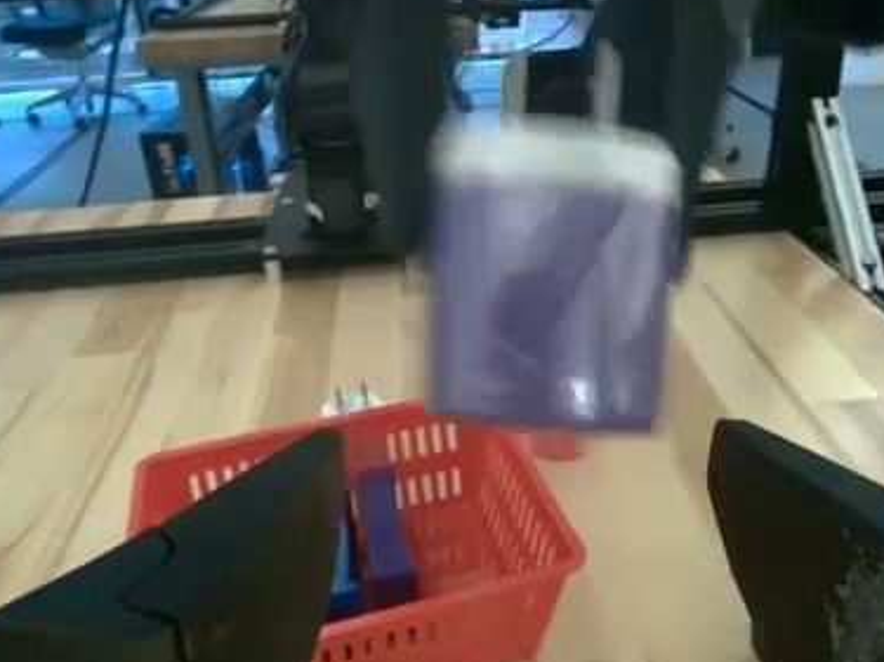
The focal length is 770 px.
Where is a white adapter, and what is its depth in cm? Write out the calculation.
Location: (552, 274)
Edges: (426, 266), (674, 279)
Size in pixels = √((674 - 426)² + (279 - 266)²) = 248 px
Actual size ≈ 3.2 cm
Depth = focal length × actual size / size in pixels = 770 × 3.2 / 248 = 9.9 cm
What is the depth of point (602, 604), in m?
0.31
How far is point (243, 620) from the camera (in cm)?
6.9
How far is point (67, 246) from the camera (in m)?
0.64
